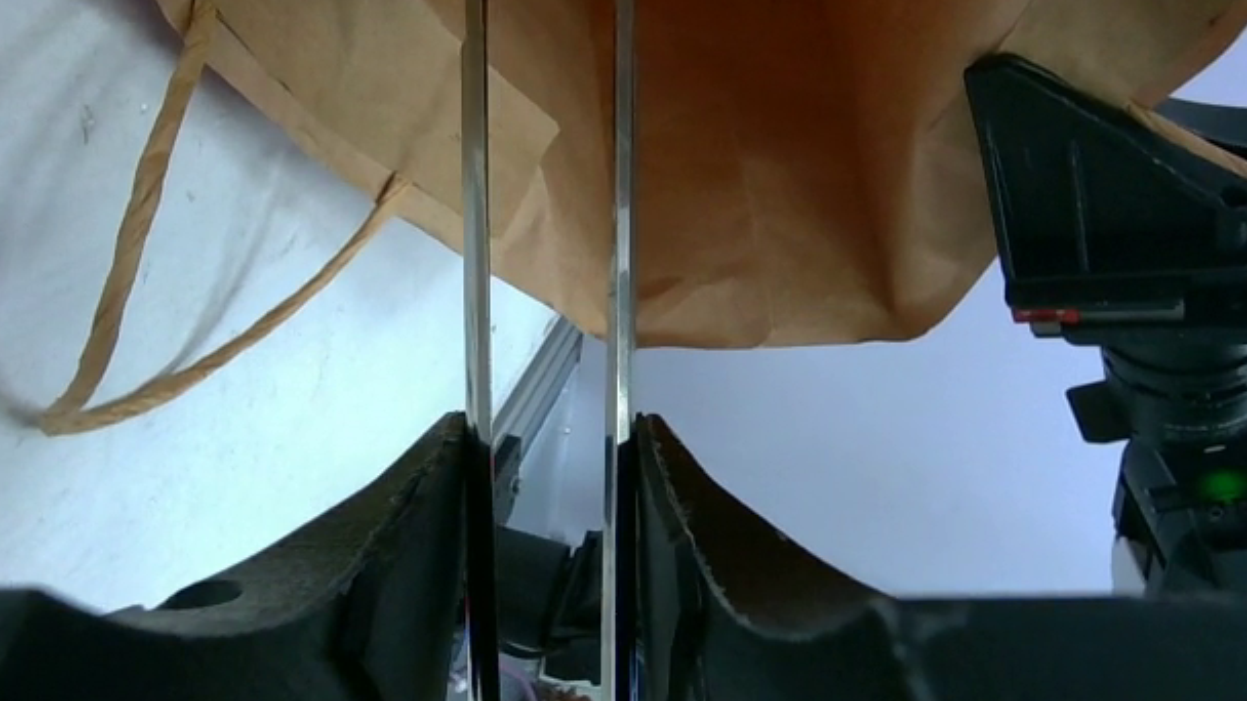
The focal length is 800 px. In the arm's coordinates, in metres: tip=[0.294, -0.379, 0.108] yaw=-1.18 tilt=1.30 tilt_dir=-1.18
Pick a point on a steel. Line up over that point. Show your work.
Steel: pixel (478, 468)
Spot straight below the gripper: (119, 312)
Offset right in the picture ≈ -0.018 m (measured in the arm's xy plane; from this camera angle, the point appears right of the landing spot)
Offset up in the picture ≈ 0.009 m (measured in the arm's xy plane; from this camera angle, the point appears below the landing spot)
Picture right, in the arm's axes = (cos(yaw), sin(yaw)) = (cos(-1.18), sin(-1.18)) = (0.381, -0.925)
Picture up, in the arm's axes = (-sin(yaw), cos(yaw)) = (0.925, 0.381)
Move = offset right · picture right + offset up · picture up = -0.018 · (0.381, -0.925) + 0.009 · (0.925, 0.381) = (0.001, 0.020) m
Target = tip + move = (0.294, -0.379) + (0.001, 0.020) = (0.295, -0.359) m
Distance to move = √(0.001² + 0.020²) = 0.02002 m
Lined up to begin with (within 0.02 m)? 0.02002 ≥ 0.02, so no
